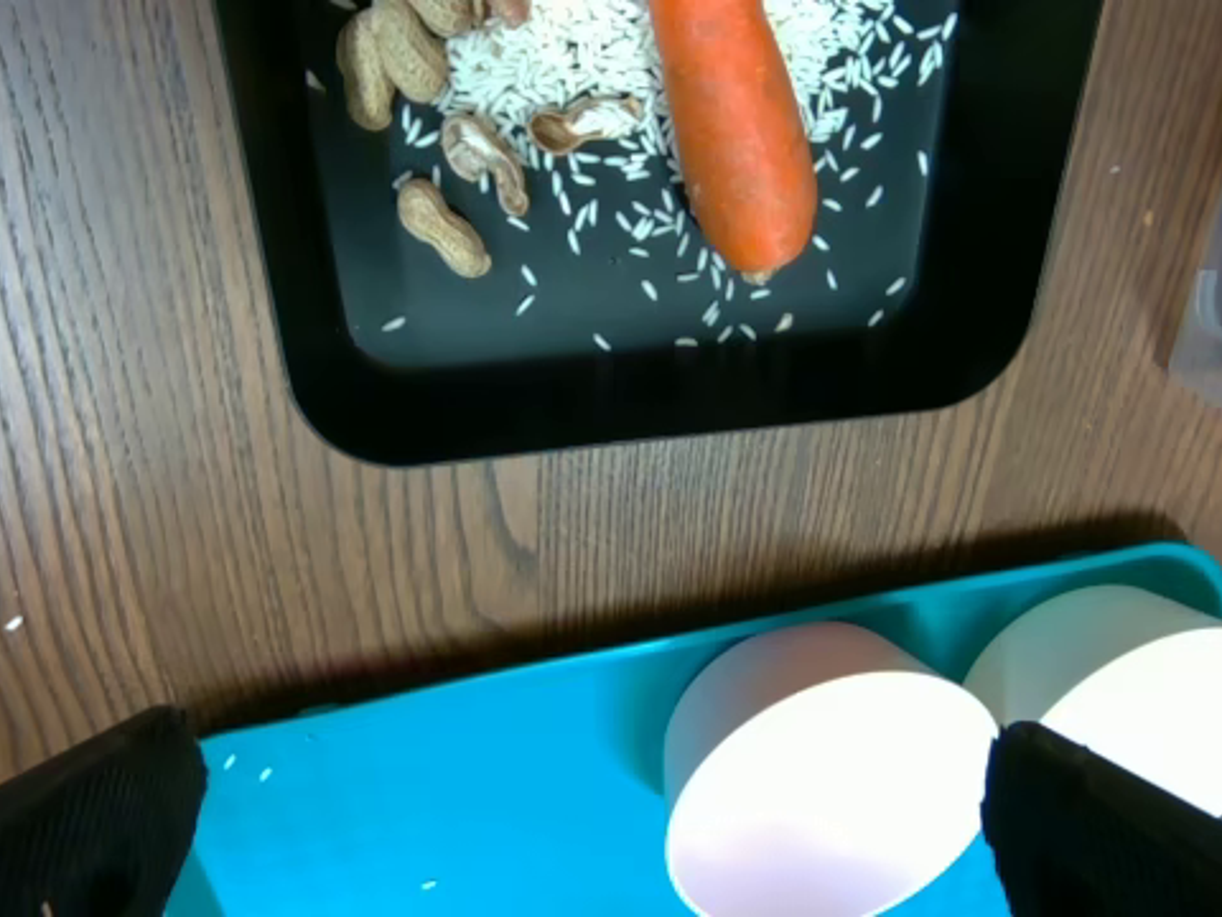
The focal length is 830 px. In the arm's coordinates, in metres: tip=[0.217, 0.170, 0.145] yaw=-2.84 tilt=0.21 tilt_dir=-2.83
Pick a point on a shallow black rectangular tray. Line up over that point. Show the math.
Shallow black rectangular tray: at (495, 385)
Where the gripper would land: (478, 348)
Error right in the picture: about 0.003 m
Error up in the picture: about -0.009 m
Picture right, in the arm's axes = (cos(yaw), sin(yaw)) = (cos(-2.84), sin(-2.84)) = (-0.955, -0.297)
Picture up, in the arm's axes = (-sin(yaw), cos(yaw)) = (0.297, -0.955)
Move = error right * picture right + error up * picture up = 0.003 * (-0.955, -0.297) + (-0.009) * (0.297, -0.955) = (-0.006, 0.008) m
Target = tip + move = (0.217, 0.170) + (-0.006, 0.008) = (0.211, 0.178) m
Length of the move = sqrt((-0.006)^2 + 0.008^2) = 0.010 m
Lined up to begin with (within 0.02 m)? 0.010 < 0.02, so yes
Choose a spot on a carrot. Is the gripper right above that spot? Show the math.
Carrot: at (737, 118)
Where the gripper would land: (478, 348)
Error right in the picture: about 0.059 m
Error up in the picture: about 0.060 m
Picture right, in the arm's axes = (cos(yaw), sin(yaw)) = (cos(-2.84), sin(-2.84)) = (-0.955, -0.297)
Picture up, in the arm's axes = (-sin(yaw), cos(yaw)) = (0.297, -0.955)
Move = error right * picture right + error up * picture up = 0.059 * (-0.955, -0.297) + 0.060 * (0.297, -0.955) = (-0.039, -0.075) m
Target = tip + move = (0.217, 0.170) + (-0.039, -0.075) = (0.178, 0.095) m
Length of the move = sqrt((-0.039)^2 + (-0.075)^2) = 0.085 m
Lined up (within 0.02 m)? 0.085 >= 0.02, so no
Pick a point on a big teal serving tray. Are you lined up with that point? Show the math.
Big teal serving tray: at (454, 798)
Where the gripper would land: (478, 348)
Error right in the picture: about -0.017 m
Error up in the picture: about -0.171 m
Picture right, in the arm's axes = (cos(yaw), sin(yaw)) = (cos(-2.84), sin(-2.84)) = (-0.955, -0.297)
Picture up, in the arm's axes = (-sin(yaw), cos(yaw)) = (0.297, -0.955)
Move = error right * picture right + error up * picture up = -0.017 * (-0.955, -0.297) + (-0.171) * (0.297, -0.955) = (-0.035, 0.168) m
Target = tip + move = (0.217, 0.170) + (-0.035, 0.168) = (0.182, 0.338) m
Length of the move = sqrt((-0.035)^2 + 0.168^2) = 0.172 m
Lined up (within 0.02 m)? 0.172 >= 0.02, so no
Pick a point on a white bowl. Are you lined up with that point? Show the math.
White bowl: at (1157, 683)
Where the gripper would land: (478, 348)
Error right in the picture: about 0.221 m
Error up in the picture: about -0.117 m
Picture right, in the arm's axes = (cos(yaw), sin(yaw)) = (cos(-2.84), sin(-2.84)) = (-0.955, -0.297)
Picture up, in the arm's axes = (-sin(yaw), cos(yaw)) = (0.297, -0.955)
Move = error right * picture right + error up * picture up = 0.221 * (-0.955, -0.297) + (-0.117) * (0.297, -0.955) = (-0.246, 0.046) m
Target = tip + move = (0.217, 0.170) + (-0.246, 0.046) = (-0.029, 0.216) m
Length of the move = sqrt((-0.246)^2 + 0.046^2) = 0.250 m
Lined up (within 0.02 m)? 0.250 >= 0.02, so no
